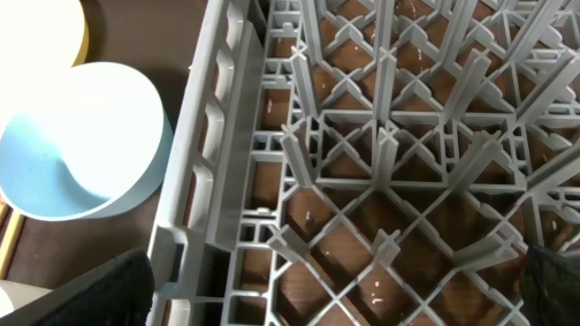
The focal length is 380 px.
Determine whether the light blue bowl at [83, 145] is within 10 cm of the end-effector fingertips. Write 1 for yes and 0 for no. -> 0
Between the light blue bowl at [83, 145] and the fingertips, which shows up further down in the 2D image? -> the fingertips
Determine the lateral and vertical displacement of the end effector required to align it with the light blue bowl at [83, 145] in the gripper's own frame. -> left: 19.7 cm / down: 5.3 cm
